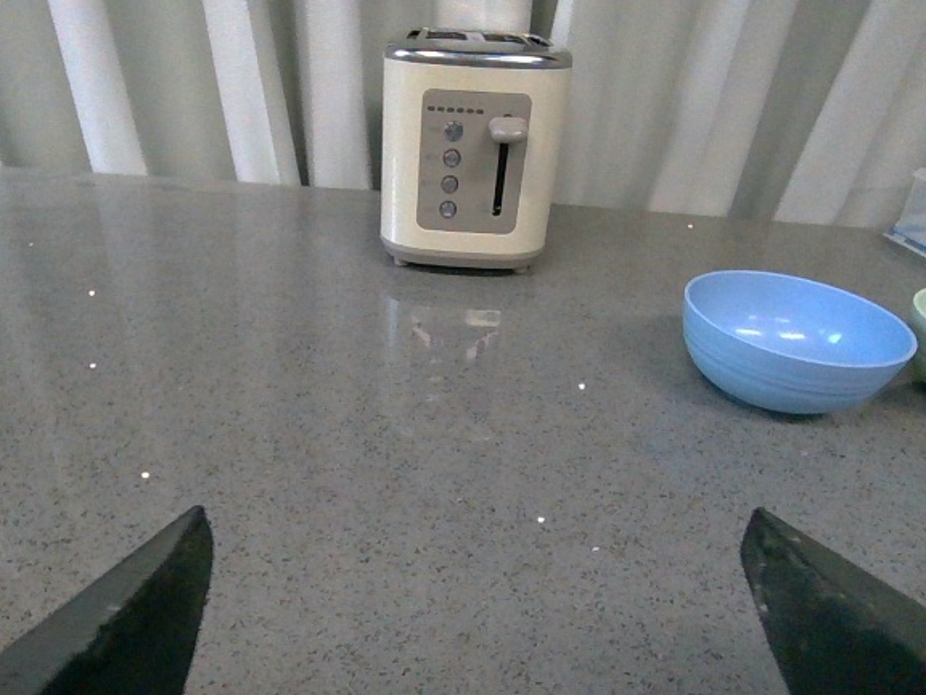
Prompt: Could you tell me how far to the left or right the blue bowl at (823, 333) is from the fingers? (in cm)
Response: 28.2 cm right.

Prompt: How far ahead of the fingertips, along the approach axis, is the blue bowl? (in cm)
Response: 33.0 cm.

